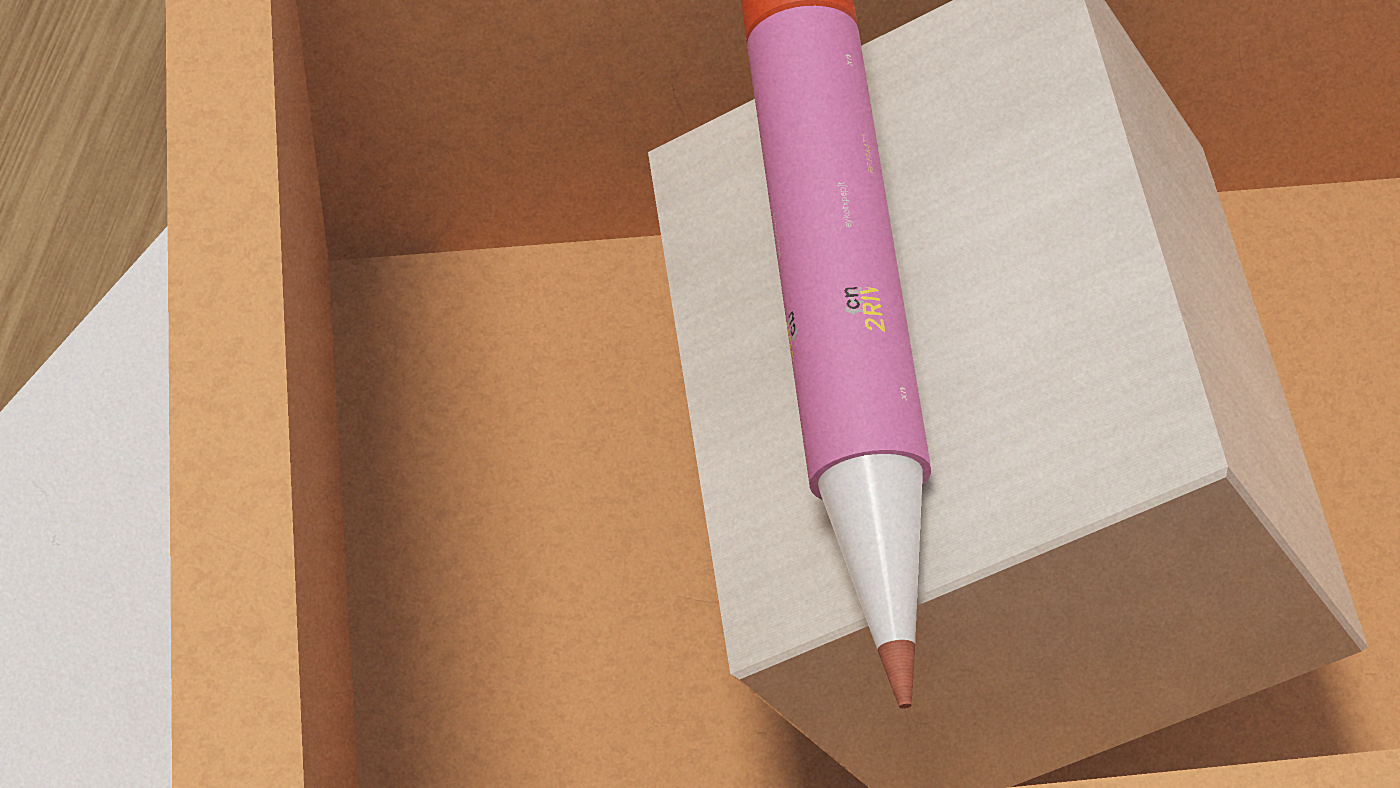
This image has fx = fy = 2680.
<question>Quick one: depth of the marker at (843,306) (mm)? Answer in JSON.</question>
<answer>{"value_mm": 344}</answer>
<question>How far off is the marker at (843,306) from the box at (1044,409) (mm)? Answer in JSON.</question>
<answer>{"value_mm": 29}</answer>
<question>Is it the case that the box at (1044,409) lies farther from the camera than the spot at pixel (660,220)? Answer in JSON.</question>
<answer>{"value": false}</answer>
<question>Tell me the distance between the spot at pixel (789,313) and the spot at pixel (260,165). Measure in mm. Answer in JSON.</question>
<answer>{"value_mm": 79}</answer>
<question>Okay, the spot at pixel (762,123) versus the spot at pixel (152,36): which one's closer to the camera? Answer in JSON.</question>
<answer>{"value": "spot at pixel (762,123)"}</answer>
